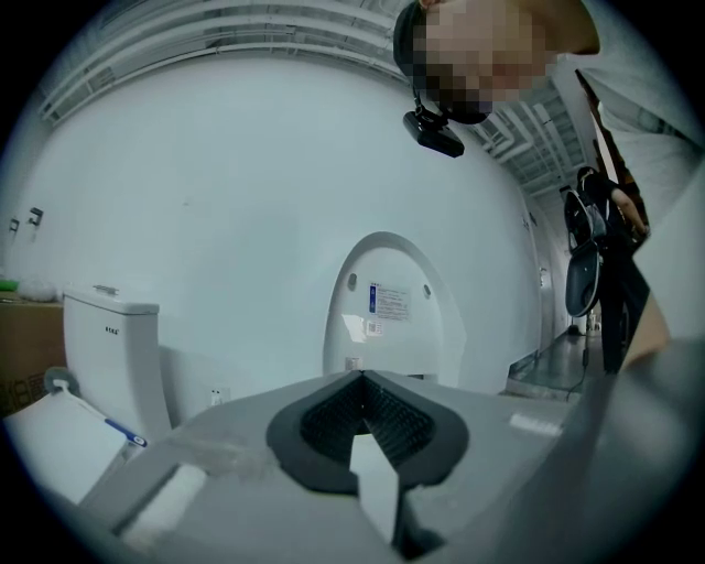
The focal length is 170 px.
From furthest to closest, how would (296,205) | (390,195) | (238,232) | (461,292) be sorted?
(461,292)
(390,195)
(296,205)
(238,232)

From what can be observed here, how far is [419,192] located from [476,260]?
1.562 ft

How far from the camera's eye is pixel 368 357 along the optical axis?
15.86 inches

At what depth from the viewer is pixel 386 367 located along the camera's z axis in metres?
0.41

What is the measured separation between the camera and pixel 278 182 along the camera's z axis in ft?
1.57

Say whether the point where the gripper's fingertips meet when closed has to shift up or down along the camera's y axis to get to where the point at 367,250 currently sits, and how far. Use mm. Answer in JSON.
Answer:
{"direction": "up", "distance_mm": 165}

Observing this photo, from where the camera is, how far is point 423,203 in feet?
2.27

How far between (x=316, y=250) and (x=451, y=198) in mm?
793

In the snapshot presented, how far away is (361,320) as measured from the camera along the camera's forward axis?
16.95 inches

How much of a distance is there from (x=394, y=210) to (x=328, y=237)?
0.30 metres

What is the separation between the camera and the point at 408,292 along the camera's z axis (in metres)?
0.51

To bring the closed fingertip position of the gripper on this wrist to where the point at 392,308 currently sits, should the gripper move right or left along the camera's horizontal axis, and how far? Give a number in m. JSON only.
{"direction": "right", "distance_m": 0.094}

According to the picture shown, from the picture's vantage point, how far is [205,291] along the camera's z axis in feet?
1.24

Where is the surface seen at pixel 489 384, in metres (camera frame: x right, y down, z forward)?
(0.803, 0.600, 0.763)

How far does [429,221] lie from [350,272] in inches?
18.86

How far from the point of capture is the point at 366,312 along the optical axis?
0.44 meters

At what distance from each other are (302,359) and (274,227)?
408 millimetres

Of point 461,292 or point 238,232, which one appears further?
point 461,292

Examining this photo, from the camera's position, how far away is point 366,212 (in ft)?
1.89

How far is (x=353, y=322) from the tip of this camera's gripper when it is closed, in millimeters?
313

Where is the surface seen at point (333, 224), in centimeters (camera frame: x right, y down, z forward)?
(-8.1, -20.9, 52.8)

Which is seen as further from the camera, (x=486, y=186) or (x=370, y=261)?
(x=486, y=186)

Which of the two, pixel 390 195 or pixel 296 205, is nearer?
pixel 296 205

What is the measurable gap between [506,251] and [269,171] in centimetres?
149.4

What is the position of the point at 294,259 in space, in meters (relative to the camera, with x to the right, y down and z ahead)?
(-0.189, -0.082, 0.475)

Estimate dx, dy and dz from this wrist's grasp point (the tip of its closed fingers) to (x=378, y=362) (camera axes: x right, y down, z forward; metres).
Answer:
(0.046, 0.145, 0.297)

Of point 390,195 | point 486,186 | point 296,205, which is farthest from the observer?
point 486,186
